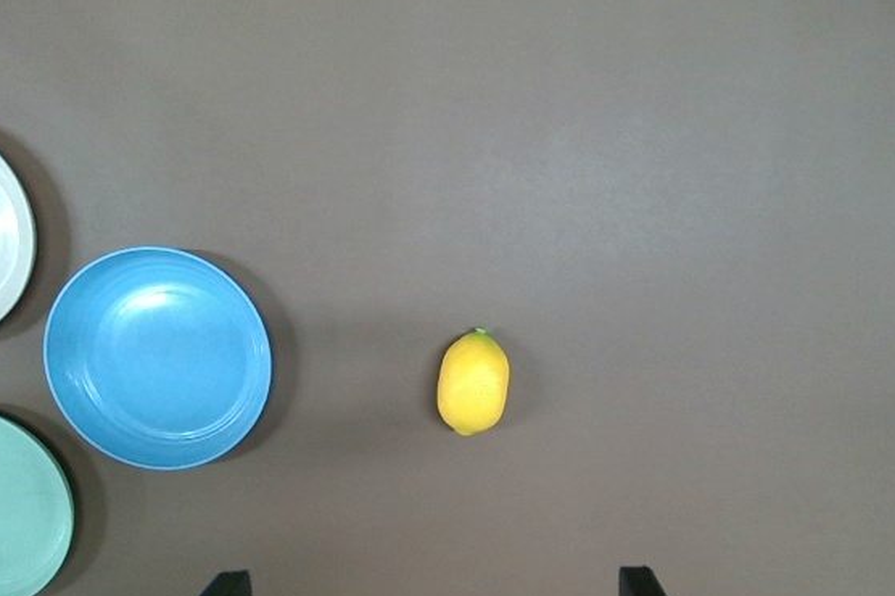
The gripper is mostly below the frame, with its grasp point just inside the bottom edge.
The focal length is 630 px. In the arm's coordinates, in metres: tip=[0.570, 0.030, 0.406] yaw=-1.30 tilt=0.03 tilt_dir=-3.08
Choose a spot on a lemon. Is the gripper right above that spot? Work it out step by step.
Lemon: at (477, 371)
Where the gripper would land: (464, 361)
Gap right in the image ≈ 0.011 m
Gap up in the image ≈ -0.008 m
Image right, in the arm's axes = (cos(yaw), sin(yaw)) = (cos(-1.30), sin(-1.30)) = (0.267, -0.964)
Image up, in the arm's axes = (-sin(yaw), cos(yaw)) = (0.964, 0.267)
Move = gap right × image right + gap up × image up = 0.011 × (0.267, -0.964) + (-0.008) × (0.964, 0.267) = (-0.005, -0.013) m
Goal = tip + move = (0.570, 0.030) + (-0.005, -0.013) = (0.565, 0.017) m
Length of the move = √((-0.005)² + (-0.013)²) = 0.014 m
Lined up (within 0.02 m)? 0.014 < 0.02, so yes
